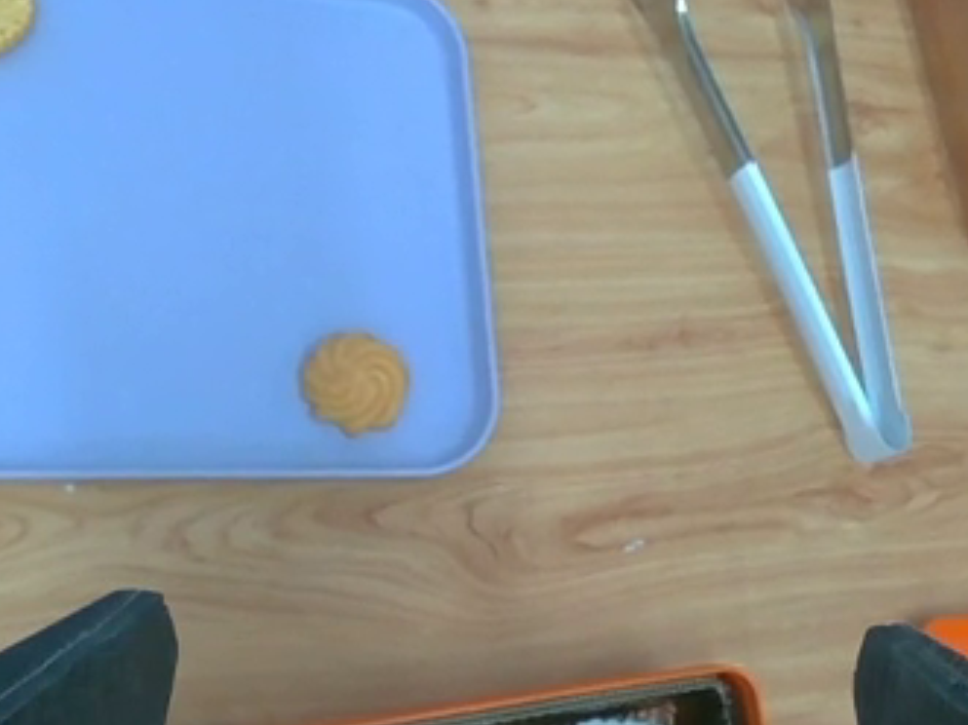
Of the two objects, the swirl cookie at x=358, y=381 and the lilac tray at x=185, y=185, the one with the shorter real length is the swirl cookie.
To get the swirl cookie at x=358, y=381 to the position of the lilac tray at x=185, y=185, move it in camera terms 6.9 cm to the left, 7.7 cm up and 0.5 cm forward.
